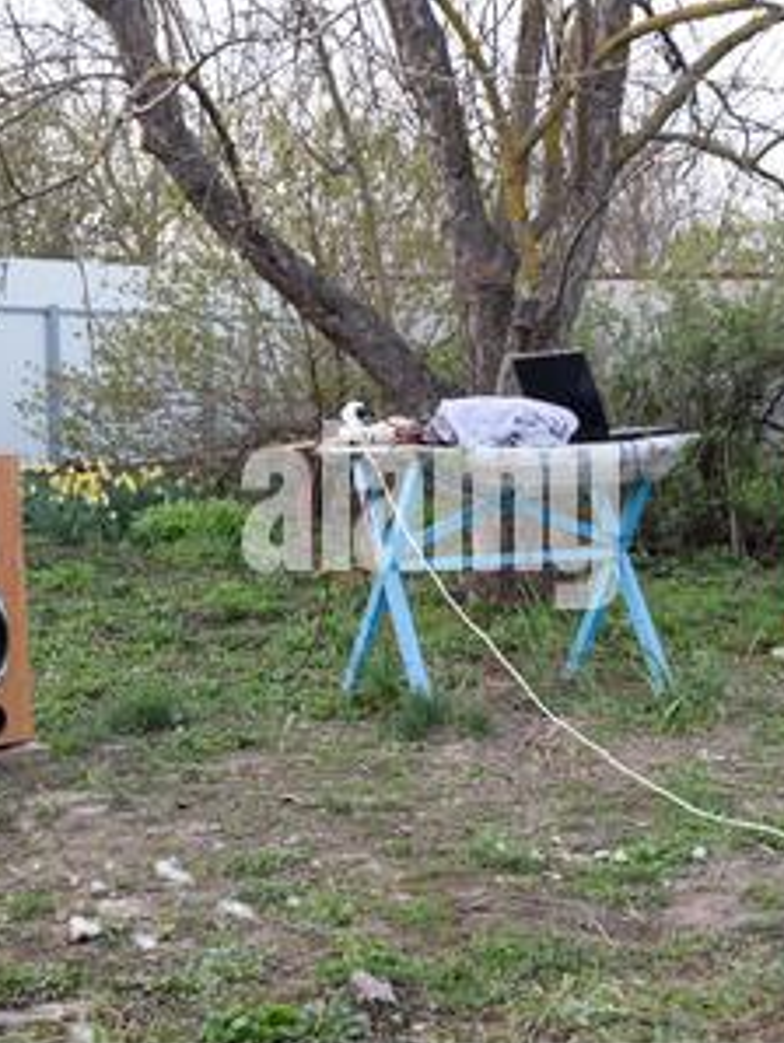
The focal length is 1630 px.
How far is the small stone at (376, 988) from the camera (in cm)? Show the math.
Endpoints: (350, 983), (396, 994)
Actual size ≈ 8.8 cm
Size in the image = √((396 - 350)² + (994 - 983)²) = 47 px
Distance = focal length × actual size / size in the image = 1630 × 8.8 / 47 = 305.2 cm
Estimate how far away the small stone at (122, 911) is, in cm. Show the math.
Endpoints: (96, 909), (144, 909)
Actual size ≈ 10.3 cm
Size in the image = 144 - 96 = 48 px
Distance = focal length × actual size / size in the image = 1630 × 10.3 / 48 = 349.8 cm
